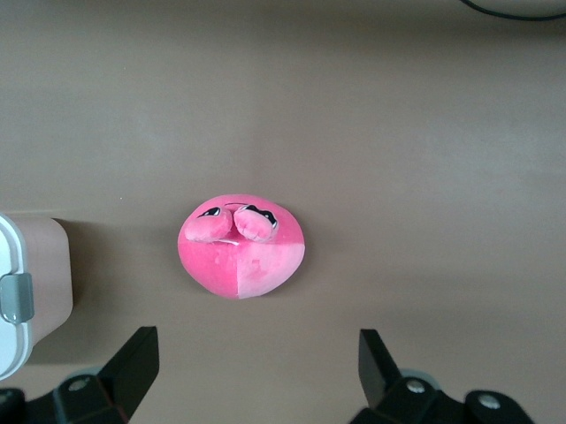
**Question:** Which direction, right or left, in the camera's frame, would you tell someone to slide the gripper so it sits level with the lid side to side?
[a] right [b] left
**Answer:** b

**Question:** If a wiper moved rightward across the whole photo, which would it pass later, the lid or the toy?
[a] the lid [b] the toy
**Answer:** b

